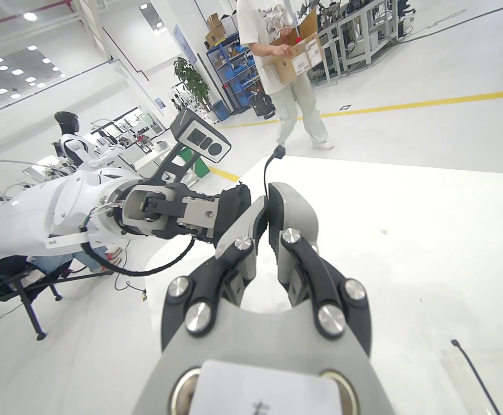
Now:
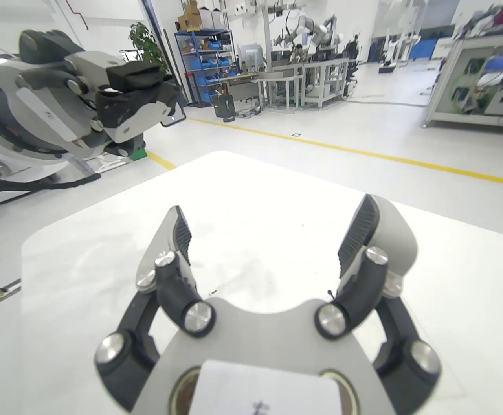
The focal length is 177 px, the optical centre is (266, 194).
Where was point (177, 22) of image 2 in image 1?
[205, 41]
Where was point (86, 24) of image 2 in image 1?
[146, 77]
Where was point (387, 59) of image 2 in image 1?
out of view
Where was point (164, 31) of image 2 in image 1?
[198, 55]
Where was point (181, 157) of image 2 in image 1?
[235, 164]
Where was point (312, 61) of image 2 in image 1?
[348, 14]
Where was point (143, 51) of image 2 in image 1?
[187, 81]
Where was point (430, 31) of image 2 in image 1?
out of view
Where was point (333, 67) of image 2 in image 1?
[377, 7]
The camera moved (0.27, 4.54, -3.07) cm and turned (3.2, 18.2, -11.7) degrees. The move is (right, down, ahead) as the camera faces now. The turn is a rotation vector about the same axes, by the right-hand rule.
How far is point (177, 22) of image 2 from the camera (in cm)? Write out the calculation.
Same point in image 1: (205, 41)
Lens distortion: small
With the camera's turn undone = (205, 41) rotated by (-3.2, -18.2, 11.7) degrees = (175, 22)
Shift in x = 175 - 177 = -2 px, too small to triangulate
Depth ~ 386.3 cm
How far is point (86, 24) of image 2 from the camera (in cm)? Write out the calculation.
Same point in image 1: (146, 77)
Lens distortion: small
With the camera's turn undone = (146, 77) rotated by (-3.2, -18.2, 11.7) degrees = (84, 25)
Shift in x = 84 - 86 = -2 px, too small to triangulate
Depth ~ 414.5 cm
